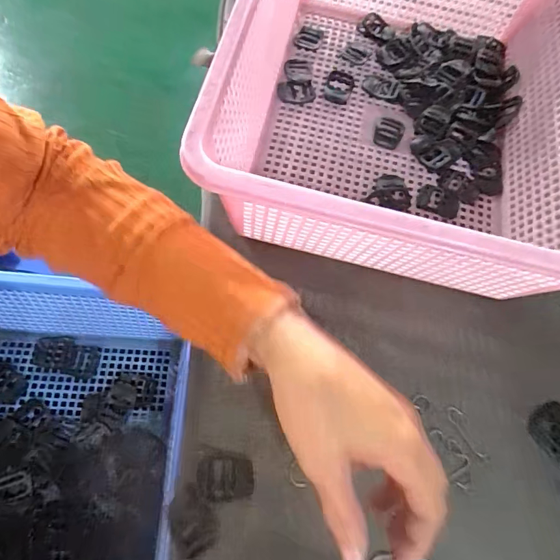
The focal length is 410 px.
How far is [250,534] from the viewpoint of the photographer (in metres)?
0.284

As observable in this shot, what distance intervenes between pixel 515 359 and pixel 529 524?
11.7 cm

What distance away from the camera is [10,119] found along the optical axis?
0.230 m

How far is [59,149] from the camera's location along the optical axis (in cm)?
25.9

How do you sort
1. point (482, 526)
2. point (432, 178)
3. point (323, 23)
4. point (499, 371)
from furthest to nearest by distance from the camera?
1. point (323, 23)
2. point (432, 178)
3. point (499, 371)
4. point (482, 526)

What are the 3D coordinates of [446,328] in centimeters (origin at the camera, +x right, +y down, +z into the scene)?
(13.8, 4.0, 35.0)

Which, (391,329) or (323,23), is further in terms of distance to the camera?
(323,23)

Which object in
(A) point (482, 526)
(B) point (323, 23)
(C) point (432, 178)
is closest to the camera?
(A) point (482, 526)

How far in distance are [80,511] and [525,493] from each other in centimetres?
36.7

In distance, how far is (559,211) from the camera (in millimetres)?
341

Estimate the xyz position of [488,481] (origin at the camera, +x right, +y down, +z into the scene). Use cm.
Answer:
(15.3, 14.7, 31.8)

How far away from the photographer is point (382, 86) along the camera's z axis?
1.460 feet

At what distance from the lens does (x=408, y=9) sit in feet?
1.579

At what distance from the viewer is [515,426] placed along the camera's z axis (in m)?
0.333

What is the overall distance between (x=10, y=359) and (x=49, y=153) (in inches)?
10.15

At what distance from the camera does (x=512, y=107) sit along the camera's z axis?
1.435ft

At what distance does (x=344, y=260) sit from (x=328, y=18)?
1.037 ft

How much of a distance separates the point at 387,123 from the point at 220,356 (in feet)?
1.034

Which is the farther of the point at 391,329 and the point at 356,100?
the point at 356,100

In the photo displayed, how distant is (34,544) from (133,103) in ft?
5.875

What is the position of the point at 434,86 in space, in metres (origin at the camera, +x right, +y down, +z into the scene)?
(0.168, -0.212, 0.443)

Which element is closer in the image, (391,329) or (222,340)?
(222,340)

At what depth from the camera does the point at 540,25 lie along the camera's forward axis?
1.462ft
